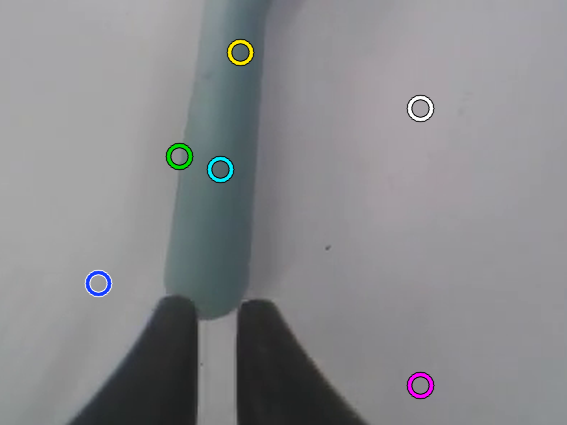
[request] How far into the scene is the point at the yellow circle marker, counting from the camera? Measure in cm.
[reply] 19.0cm
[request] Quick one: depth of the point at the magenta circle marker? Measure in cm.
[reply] 9.9cm
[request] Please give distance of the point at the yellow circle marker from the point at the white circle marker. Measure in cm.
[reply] 5.6cm
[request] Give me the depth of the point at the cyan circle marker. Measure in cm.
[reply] 19.3cm
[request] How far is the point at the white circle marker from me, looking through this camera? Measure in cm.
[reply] 20.8cm
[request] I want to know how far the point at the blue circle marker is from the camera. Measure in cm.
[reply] 21.2cm
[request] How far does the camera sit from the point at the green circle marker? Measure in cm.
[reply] 20.4cm
